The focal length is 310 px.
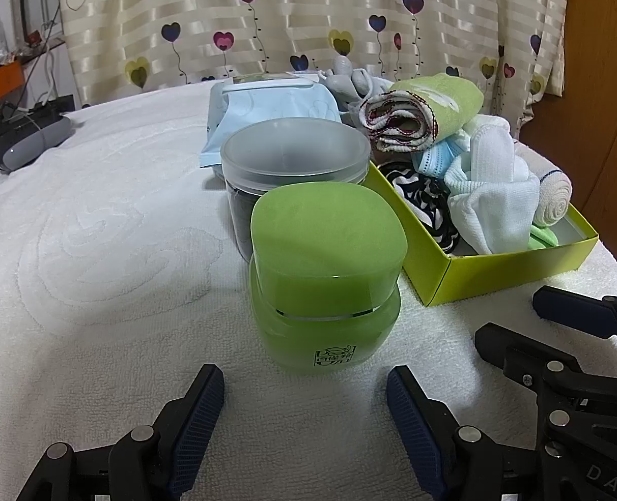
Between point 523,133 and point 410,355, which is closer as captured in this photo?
point 410,355

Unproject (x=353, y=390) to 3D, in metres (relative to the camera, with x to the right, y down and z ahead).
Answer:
(0.018, 0.055, 0.115)

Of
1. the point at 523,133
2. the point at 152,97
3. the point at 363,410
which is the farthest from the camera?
the point at 523,133

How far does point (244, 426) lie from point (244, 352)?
0.03 m

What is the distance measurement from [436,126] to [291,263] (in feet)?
0.40

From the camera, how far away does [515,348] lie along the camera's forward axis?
0.337ft

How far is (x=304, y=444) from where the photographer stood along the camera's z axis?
0.10 metres

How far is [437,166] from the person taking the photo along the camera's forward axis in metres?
0.17

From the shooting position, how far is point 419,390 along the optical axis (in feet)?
0.29

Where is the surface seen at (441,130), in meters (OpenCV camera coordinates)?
(0.074, -0.070, 0.157)

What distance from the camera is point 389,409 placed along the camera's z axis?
0.357ft

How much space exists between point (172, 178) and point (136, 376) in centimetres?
16.8

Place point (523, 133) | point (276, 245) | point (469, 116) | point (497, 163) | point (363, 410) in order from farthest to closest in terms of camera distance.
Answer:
point (523, 133) > point (469, 116) > point (497, 163) > point (363, 410) > point (276, 245)

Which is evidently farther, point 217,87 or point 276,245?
point 217,87

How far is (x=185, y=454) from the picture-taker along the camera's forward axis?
0.216 feet

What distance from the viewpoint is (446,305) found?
146mm

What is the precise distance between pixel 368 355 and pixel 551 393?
73 millimetres

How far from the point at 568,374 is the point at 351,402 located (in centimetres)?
8.4

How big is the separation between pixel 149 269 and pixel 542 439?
0.19m

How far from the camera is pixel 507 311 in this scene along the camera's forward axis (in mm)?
144

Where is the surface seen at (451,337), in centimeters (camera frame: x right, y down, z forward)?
(6.8, 4.0, 13.3)

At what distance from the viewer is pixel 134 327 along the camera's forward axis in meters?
0.13

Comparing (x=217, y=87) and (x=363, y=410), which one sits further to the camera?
(x=217, y=87)
